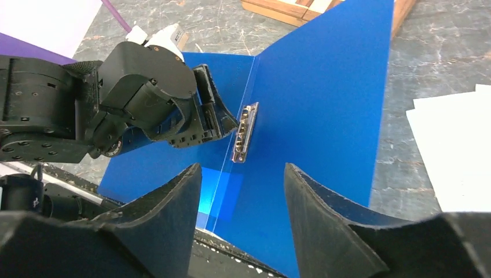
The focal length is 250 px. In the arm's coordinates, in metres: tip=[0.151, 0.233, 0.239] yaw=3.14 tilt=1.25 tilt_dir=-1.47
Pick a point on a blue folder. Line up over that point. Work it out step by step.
Blue folder: at (312, 79)
Spot straight below the gripper: (291, 205)
Error right in the image ≈ 0.048 m
Error up in the image ≈ 0.139 m
Image right, in the arm's axes = (cos(yaw), sin(yaw)) = (cos(3.14), sin(3.14)) = (-1.000, 0.002)
Image up, in the arm's axes = (-sin(yaw), cos(yaw)) = (-0.002, -1.000)
Move = error right × image right + error up × image up = 0.048 × (-1.000, 0.002) + 0.139 × (-0.002, -1.000) = (-0.048, -0.139) m
Goal = tip + move = (0.151, 0.233) + (-0.048, -0.139) = (0.103, 0.094) m
Distance to move = √((-0.048)² + (-0.139)²) = 0.147 m
Already lined up (within 0.02 m)? 0.147 ≥ 0.02, so no
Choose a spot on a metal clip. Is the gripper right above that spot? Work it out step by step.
Metal clip: at (249, 110)
Spot straight below the gripper: (291, 205)
Error right in the image ≈ -0.051 m
Error up in the image ≈ 0.143 m
Image right, in the arm's axes = (cos(yaw), sin(yaw)) = (cos(3.14), sin(3.14)) = (-1.000, 0.002)
Image up, in the arm's axes = (-sin(yaw), cos(yaw)) = (-0.002, -1.000)
Move = error right × image right + error up × image up = -0.051 × (-1.000, 0.002) + 0.143 × (-0.002, -1.000) = (0.051, -0.143) m
Goal = tip + move = (0.151, 0.233) + (0.051, -0.143) = (0.202, 0.090) m
Distance to move = √(0.051² + (-0.143)²) = 0.152 m
Lined up (within 0.02 m)? 0.152 ≥ 0.02, so no
